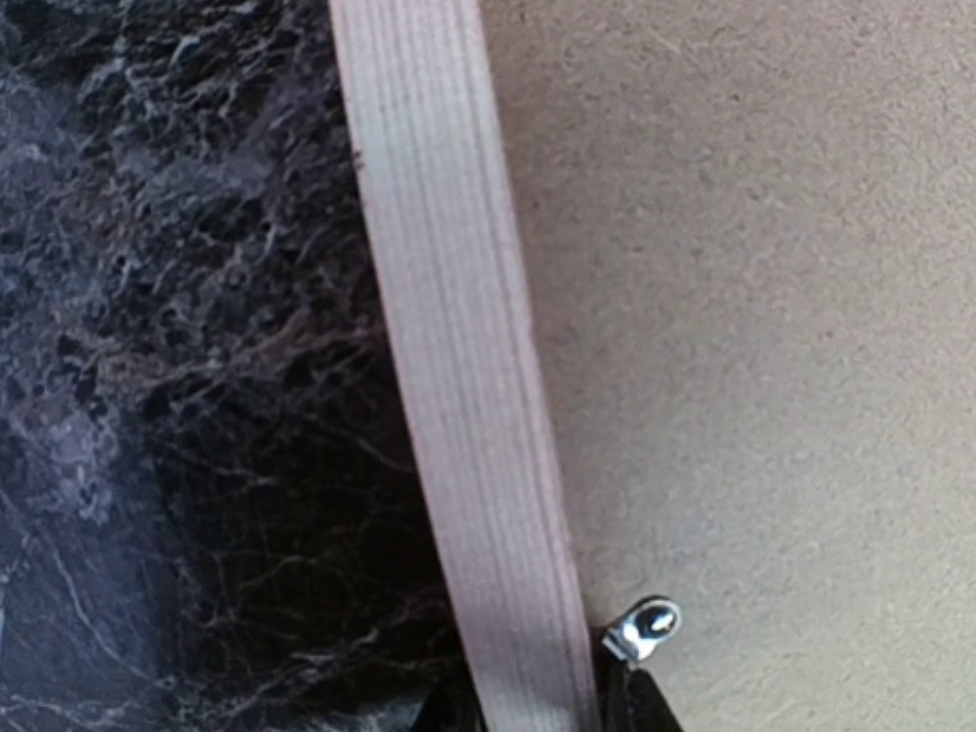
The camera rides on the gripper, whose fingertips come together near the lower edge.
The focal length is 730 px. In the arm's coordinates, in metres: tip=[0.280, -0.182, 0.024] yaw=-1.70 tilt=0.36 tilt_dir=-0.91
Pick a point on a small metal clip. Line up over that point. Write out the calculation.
Small metal clip: at (654, 620)
Going straight down, the gripper lands at: (546, 702)
Gap right in the image ≈ 0.018 m
Gap up in the image ≈ 0.007 m
Image right, in the arm's axes = (cos(yaw), sin(yaw)) = (cos(-1.70), sin(-1.70)) = (-0.129, -0.992)
Image up, in the arm's axes = (-sin(yaw), cos(yaw)) = (0.992, -0.129)
Move = gap right × image right + gap up × image up = 0.018 × (-0.129, -0.992) + 0.007 × (0.992, -0.129) = (0.005, -0.019) m
Goal = tip + move = (0.280, -0.182) + (0.005, -0.019) = (0.285, -0.201) m
Distance to move = √(0.005² + (-0.019)²) = 0.01965 m
Lined up before the move (within 0.02 m)? 0.01965 < 0.02, so yes
